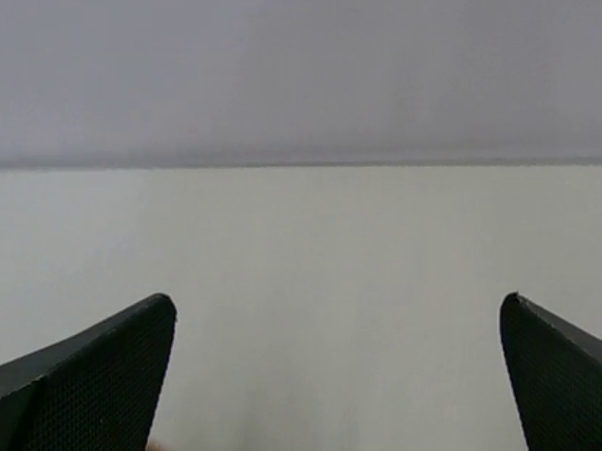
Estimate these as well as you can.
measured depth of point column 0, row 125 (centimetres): 73.1
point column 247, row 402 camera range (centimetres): 49.1
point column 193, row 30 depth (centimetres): 56.0
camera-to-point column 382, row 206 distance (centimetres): 59.6
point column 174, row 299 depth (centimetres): 57.7
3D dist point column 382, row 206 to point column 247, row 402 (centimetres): 24.4
